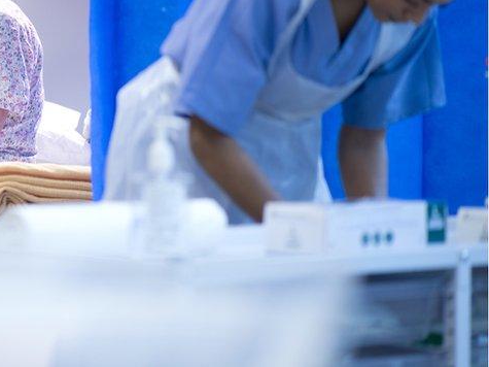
<question>From the camera, how far is the medical supply box at pixel (344, 227)?</question>
<answer>267 centimeters.</answer>
<question>Give the 3D distance separating the folded tan blanket at pixel (2, 188) and the point at (312, 276).</question>
<answer>116 centimeters.</answer>
<question>What's the distance from my viewpoint to the folded tan blanket at pixel (2, 188)?</question>
<answer>371 centimeters.</answer>
<question>Please estimate how far the medical supply box at pixel (344, 227) lies from the point at (209, 164).</question>
<answer>30 centimeters.</answer>
